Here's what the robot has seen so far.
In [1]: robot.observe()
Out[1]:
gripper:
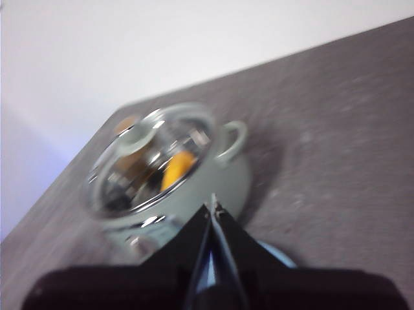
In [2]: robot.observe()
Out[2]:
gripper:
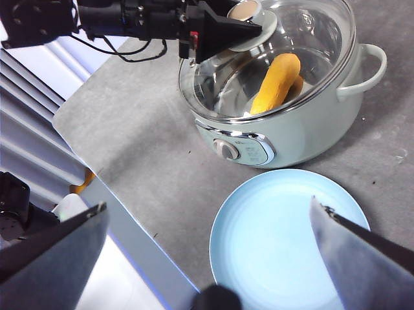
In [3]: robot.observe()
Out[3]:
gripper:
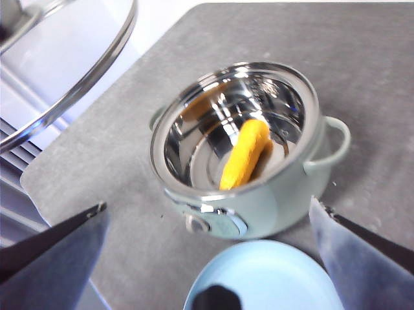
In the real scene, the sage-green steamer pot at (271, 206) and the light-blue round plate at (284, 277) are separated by 10.0cm, point to point.
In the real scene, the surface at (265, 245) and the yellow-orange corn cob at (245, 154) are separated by 12.7cm, point to point.
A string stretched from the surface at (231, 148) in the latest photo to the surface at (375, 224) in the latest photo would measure 23.8cm.
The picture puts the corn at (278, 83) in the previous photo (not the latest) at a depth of 41.8cm.
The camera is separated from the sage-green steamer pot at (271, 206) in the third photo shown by 34.5cm.
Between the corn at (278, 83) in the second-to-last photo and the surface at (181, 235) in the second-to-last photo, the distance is 27.3cm.
